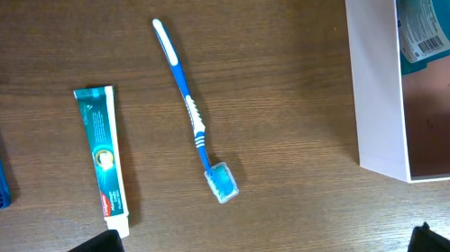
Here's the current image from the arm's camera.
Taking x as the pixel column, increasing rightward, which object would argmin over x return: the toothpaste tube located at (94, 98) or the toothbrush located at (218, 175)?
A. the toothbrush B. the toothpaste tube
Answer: B. the toothpaste tube
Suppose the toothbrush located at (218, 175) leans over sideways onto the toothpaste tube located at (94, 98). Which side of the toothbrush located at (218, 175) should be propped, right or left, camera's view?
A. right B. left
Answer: B. left
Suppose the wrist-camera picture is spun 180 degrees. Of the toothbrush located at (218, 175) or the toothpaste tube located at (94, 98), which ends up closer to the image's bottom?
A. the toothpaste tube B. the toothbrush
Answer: A. the toothpaste tube
